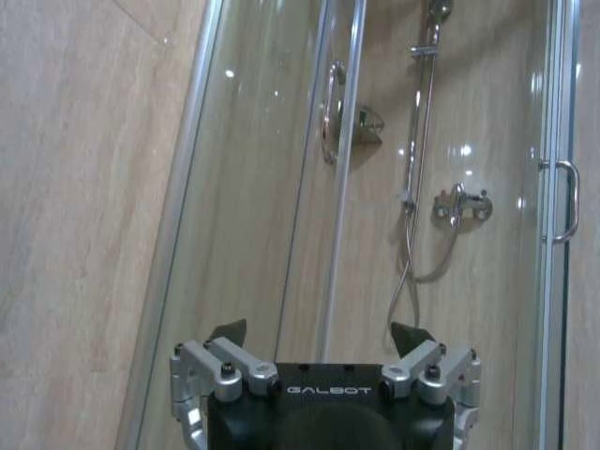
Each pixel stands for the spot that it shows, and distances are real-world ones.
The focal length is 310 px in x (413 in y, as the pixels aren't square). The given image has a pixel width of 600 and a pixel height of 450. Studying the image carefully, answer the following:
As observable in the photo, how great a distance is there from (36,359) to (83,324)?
0.070m

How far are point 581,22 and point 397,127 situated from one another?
610mm

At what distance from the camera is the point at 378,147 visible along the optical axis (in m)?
1.233

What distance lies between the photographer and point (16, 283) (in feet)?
1.529

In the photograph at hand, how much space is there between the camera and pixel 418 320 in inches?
40.83

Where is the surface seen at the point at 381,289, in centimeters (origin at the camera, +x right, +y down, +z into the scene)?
(28.8, 15.8, 111.6)

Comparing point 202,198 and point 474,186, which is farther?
point 474,186

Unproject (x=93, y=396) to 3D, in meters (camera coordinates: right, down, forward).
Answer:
(-0.375, 0.222, 0.554)

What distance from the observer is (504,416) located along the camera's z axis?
0.872 metres

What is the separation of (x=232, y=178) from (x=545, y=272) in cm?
68.0

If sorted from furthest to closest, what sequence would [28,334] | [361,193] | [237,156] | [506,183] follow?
[361,193] > [506,183] > [237,156] > [28,334]

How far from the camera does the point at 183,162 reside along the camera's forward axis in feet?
2.226

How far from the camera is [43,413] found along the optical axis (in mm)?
498

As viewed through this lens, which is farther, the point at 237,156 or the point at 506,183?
the point at 506,183

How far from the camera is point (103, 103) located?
56.4 centimetres

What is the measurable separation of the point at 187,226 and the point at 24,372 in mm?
313

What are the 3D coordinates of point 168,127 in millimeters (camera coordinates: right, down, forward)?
(-292, -169, 672)

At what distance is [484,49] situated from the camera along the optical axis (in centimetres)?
111.9

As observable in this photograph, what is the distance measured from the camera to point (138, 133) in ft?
2.029

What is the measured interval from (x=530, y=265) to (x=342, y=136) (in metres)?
0.520

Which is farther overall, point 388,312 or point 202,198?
point 388,312

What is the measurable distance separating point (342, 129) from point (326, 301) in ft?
0.744

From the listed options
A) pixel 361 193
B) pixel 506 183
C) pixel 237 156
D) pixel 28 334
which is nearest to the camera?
pixel 28 334
